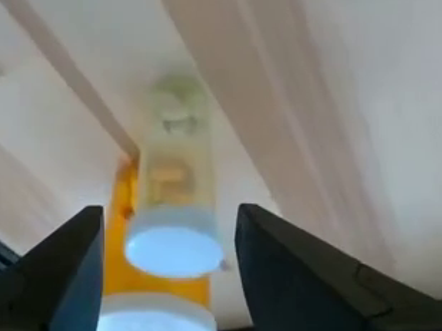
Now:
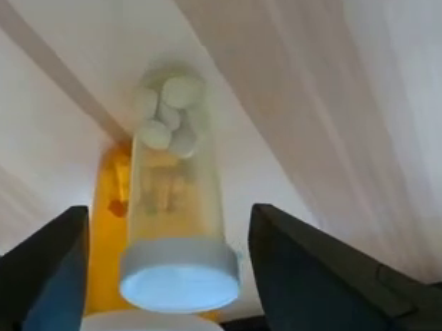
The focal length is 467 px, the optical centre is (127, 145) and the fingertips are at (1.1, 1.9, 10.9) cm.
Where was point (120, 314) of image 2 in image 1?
[126, 294]
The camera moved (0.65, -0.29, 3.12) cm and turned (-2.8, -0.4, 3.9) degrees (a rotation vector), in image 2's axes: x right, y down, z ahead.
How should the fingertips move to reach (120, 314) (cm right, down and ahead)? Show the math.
Same point in image 1: (126, 294)
Lens distortion: small
With the camera's turn undone = (126, 294) rotated by (2.8, 0.4, -3.9) degrees = (138, 269)
Parallax in y = 269 − 314 = -45 px
Pixels from centre = 269 − 145 = 124 px
Depth = (focal length × move down − pixels from centre × move ahead) / parallax = (467 × (-0.29) − 124 × 3.12) / (-45) = (-135.43 − 386.88) / (-45) = -522.31 / (-45) = 11.6 cm
Right of the camera = (x − centre x) × depth / focal length = (120 − 127) × 11.6 / 467 = -0.2 cm
Down from the camera = (y − centre y) × depth / focal length = (314 − 145) × 11.6 / 467 = 4.2 cm
From the fingertips = (right, down, depth) − fingertips = (-0.2, 4.2, 11.6) − (1.1, 1.9, 10.9) = (-1.3, 2.3, 0.7) cm
Between the fingers? no
